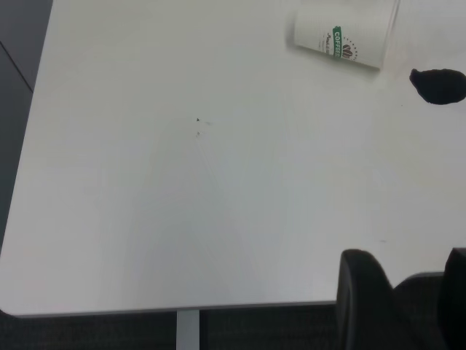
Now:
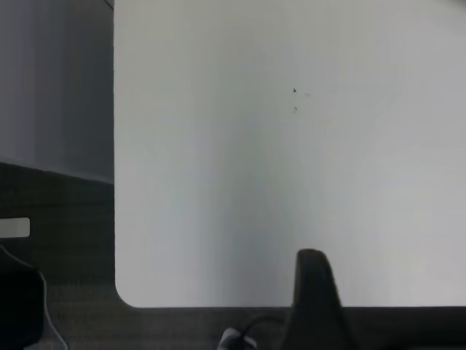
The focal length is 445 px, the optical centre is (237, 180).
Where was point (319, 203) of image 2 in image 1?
[216, 209]
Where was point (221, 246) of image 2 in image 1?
[116, 248]
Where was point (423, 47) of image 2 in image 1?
[304, 95]
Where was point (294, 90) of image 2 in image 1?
[197, 119]
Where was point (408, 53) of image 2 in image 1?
[293, 98]
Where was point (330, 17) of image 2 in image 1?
[232, 70]
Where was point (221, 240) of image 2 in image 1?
[117, 243]
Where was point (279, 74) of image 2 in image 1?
[188, 106]
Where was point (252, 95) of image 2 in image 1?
[162, 120]
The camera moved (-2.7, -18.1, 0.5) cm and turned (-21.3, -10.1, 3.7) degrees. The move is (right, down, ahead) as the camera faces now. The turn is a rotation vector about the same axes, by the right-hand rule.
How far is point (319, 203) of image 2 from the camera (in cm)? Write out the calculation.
In image 1: (216, 209)
Lens distortion: small
With the camera's turn undone = (216, 209) rotated by (21.3, 10.1, -3.7) degrees = (293, 37)
Parallax in y = 37 − 203 = -166 px
Pixels from centre = 37 − 180 = -143 px
Depth = (focal length × move down − pixels from centre × move ahead) / parallax = (445 × (-18.1) − (-143) × 0.5) / (-166) = (-8054.5 − (-71.5)) / (-166) = -7983 / (-166) = 48.1 cm
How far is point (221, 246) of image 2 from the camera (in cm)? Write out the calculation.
In image 1: (116, 248)
Lens distortion: small
With the camera's turn undone = (116, 248) rotated by (21.3, 10.1, -3.7) degrees = (196, 86)
Parallax in y = 86 − 246 = -160 px
Pixels from centre = 86 − 180 = -94 px
Depth = (focal length × move down − pixels from centre × move ahead) / parallax = (445 × (-18.1) − (-94) × 0.5) / (-160) = (-8054.5 − (-47)) / (-160) = -8007.5 / (-160) = 50.0 cm
